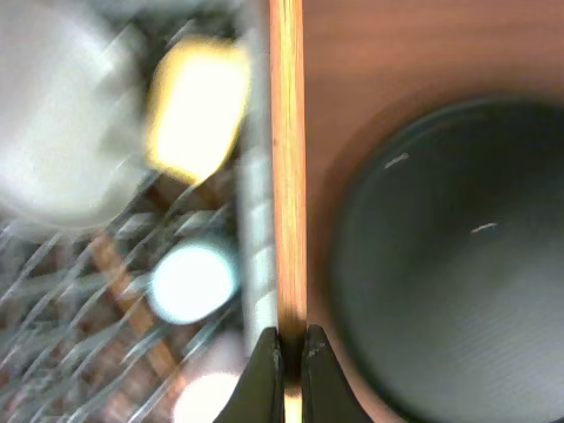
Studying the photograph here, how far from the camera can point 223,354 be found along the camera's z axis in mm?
347

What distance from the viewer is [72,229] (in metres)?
0.31

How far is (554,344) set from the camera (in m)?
0.38

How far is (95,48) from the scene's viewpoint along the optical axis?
0.35 meters

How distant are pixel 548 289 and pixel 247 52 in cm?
37.3

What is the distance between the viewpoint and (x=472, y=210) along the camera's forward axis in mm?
385

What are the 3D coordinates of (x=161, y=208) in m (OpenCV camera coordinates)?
(-0.125, -0.003, 0.402)

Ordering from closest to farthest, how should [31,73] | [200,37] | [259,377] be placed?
[259,377], [31,73], [200,37]

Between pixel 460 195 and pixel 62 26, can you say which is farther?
pixel 460 195

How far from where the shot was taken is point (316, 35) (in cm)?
40.5

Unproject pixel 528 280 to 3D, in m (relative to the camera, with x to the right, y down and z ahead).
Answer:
(0.253, 0.071, 0.380)

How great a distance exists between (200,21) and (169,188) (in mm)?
168

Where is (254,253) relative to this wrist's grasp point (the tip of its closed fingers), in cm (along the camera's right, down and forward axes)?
(-2.4, -0.1, 21.1)

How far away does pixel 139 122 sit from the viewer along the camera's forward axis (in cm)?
39.0

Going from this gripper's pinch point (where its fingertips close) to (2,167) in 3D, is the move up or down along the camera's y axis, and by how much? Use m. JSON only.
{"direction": "up", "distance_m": 0.065}

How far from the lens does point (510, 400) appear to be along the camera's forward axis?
1.246ft

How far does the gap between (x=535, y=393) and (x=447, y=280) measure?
0.15 meters

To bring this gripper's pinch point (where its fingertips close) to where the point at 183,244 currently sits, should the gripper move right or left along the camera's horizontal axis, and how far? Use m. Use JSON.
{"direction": "left", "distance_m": 0.080}

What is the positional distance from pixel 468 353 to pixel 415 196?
0.17m

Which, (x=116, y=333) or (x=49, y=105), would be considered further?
(x=116, y=333)

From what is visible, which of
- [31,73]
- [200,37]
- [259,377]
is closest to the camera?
[259,377]

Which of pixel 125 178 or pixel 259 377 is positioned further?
pixel 125 178

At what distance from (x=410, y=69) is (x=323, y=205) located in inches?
6.69

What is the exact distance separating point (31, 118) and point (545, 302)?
50.1 cm

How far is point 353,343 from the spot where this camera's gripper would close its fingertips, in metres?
0.32

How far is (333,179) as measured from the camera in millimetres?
401

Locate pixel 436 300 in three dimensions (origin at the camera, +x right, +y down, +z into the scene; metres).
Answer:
(0.160, 0.092, 0.387)
